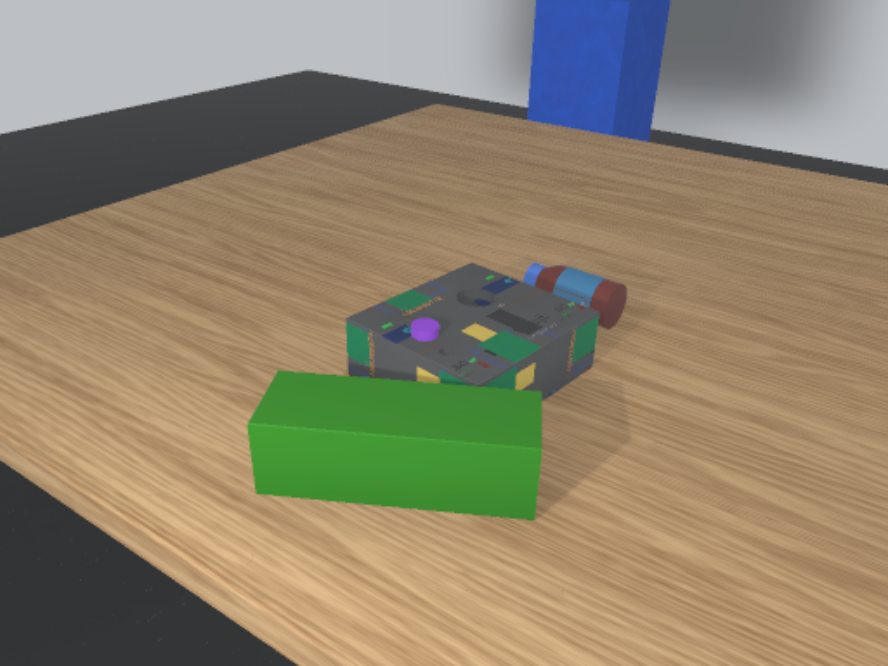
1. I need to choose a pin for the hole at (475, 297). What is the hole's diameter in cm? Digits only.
3.3
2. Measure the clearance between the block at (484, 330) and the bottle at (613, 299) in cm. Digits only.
4.6
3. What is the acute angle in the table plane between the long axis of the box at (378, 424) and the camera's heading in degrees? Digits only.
84
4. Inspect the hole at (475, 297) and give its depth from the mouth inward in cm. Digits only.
0.9
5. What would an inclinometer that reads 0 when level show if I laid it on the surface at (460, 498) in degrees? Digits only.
90
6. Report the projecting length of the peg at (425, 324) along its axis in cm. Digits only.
0.8
